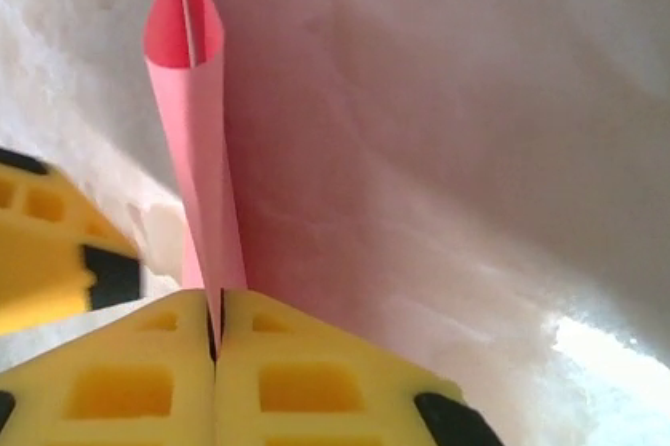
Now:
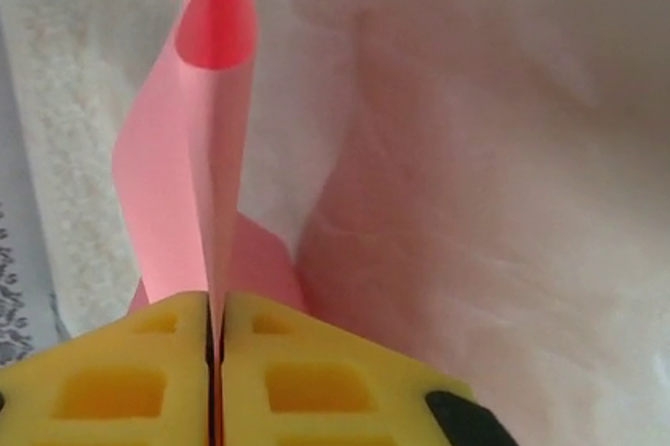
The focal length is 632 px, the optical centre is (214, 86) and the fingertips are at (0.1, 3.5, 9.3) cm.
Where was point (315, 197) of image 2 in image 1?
[255, 176]
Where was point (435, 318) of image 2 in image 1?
[389, 322]
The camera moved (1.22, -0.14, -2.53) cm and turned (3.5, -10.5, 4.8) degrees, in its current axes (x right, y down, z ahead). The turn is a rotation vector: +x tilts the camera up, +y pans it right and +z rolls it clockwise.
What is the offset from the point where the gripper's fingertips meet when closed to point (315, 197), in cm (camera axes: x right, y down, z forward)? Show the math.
In image 1: (255, 176)
Lens distortion: small
Corrected for the turn = (255, 176) rotated by (-3.5, 10.5, -4.8) degrees = (385, 210)
Parallax in x = 385 - 315 = 70 px
Pixels from centre = 385 - 214 = 171 px
Depth = (focal length * move right - pixels from centre * move ahead) / parallax = (632 * 1.22 - 171 * (-2.53)) / 70 = (771.04 - (-432.63)) / 70 = 1203.67 / 70 = 17.2 cm
Right of the camera = (x - centre x) * depth / focal length = (315 - 214) * 17.2 / 632 = 2.7 cm
Down from the camera = (y - centre y) * depth / focal length = (197 - 86) * 17.2 / 632 = 3.0 cm
From the fingertips = (right, down, depth) - fingertips = (2.7, 3.0, 17.2) - (0.1, 3.5, 9.3) = (2.6, -0.5, 7.9) cm
Between the fingers? no
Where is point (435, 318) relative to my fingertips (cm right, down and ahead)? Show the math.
In image 1: (389, 322)
Lens distortion: small
Corrected for the turn = (389, 322) rotated by (-3.5, 10.5, -4.8) degrees = (552, 365)
Parallax in x = 552 - 435 = 117 px
Pixels from centre = 552 - 214 = 338 px
Depth = (focal length * move right - pixels from centre * move ahead) / parallax = (632 * 1.22 - 338 * (-2.53)) / 117 = (771.04 - (-855.14)) / 117 = 1626.18 / 117 = 13.9 cm
Right of the camera = (x - centre x) * depth / focal length = (435 - 214) * 13.9 / 632 = 4.9 cm
Down from the camera = (y - centre y) * depth / focal length = (318 - 86) * 13.9 / 632 = 5.1 cm
From the fingertips = (right, down, depth) - fingertips = (4.9, 5.1, 13.9) - (0.1, 3.5, 9.3) = (4.8, 1.6, 4.6) cm
Between the fingers? no
